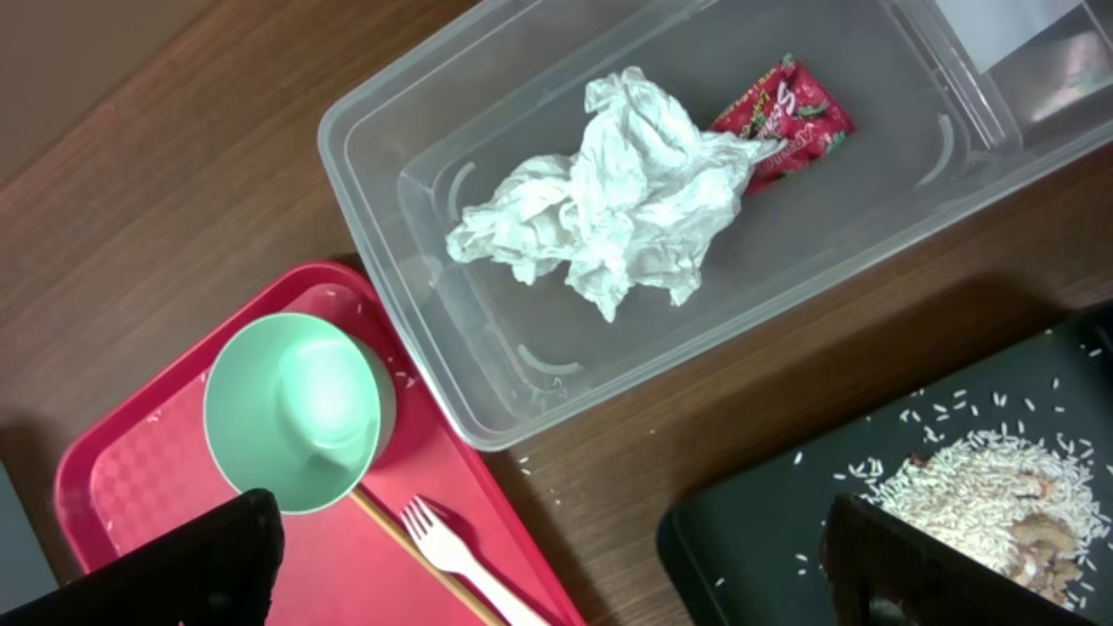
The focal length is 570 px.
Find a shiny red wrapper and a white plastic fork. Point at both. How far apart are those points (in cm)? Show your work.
Shiny red wrapper: at (786, 110), depth ≈ 30.7 cm
White plastic fork: at (442, 546), depth ≈ 35.5 cm
Gap across the image ≈ 32.5 cm
Depth gap = 35.5 − 30.7 = 4.8 cm
Distance = √(gap across the image² + depth gap²) = √(32.5² + 4.8²) = 32.9 cm
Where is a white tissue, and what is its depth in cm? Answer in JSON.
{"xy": [619, 207], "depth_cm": 30.5}
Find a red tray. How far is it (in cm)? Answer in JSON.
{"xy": [136, 484], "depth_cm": 40.8}
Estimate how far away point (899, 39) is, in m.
0.311
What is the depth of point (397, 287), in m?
0.267
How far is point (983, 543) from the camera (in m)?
0.297
